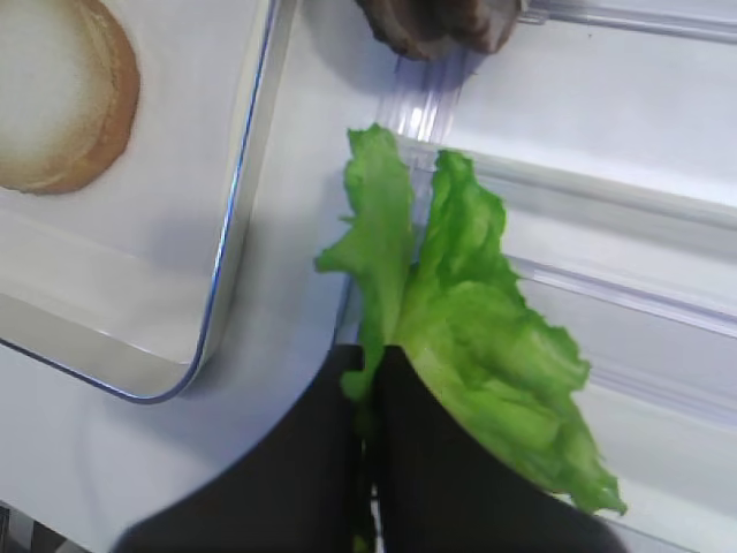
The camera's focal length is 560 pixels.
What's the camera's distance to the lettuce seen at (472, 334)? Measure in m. 0.121
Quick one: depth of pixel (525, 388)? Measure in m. 0.114
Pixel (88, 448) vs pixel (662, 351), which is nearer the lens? pixel (662, 351)
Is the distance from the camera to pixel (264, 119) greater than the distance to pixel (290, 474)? yes
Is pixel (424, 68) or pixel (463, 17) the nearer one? pixel (463, 17)
